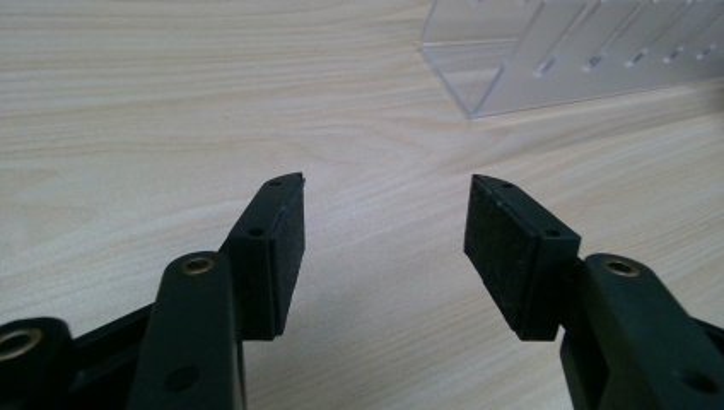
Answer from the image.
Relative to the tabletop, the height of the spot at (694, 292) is 0.0cm.
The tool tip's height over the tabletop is 4.4cm.
